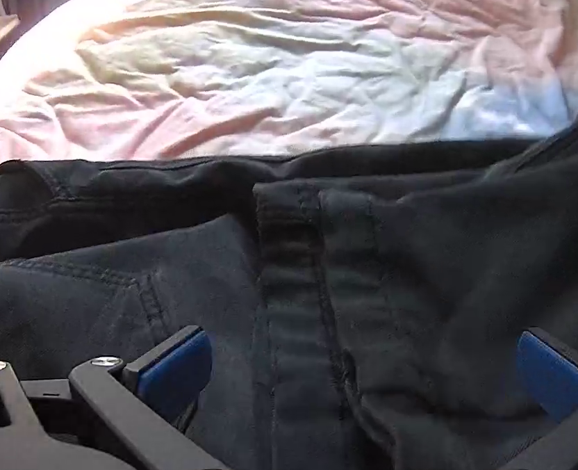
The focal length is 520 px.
Operator: How far is pixel (501, 63) from where the picture was taken, in m?
Robot: About 0.506 m
Operator: Depth-wise, which is further back, pixel (380, 56) or pixel (349, 121)?
Robot: Pixel (380, 56)
Operator: How long would a straight line from pixel (380, 56) to pixel (381, 446) be, in m?
Robot: About 0.431 m
Operator: Distance of pixel (293, 338) relative to pixel (349, 121), in m?
Robot: About 0.240 m
Operator: How far away from the viewer does pixel (381, 446) sit, in m?
Robot: About 0.177 m
Operator: how far away is pixel (378, 436) from the camera in this shot
Answer in m.
Robot: About 0.178 m
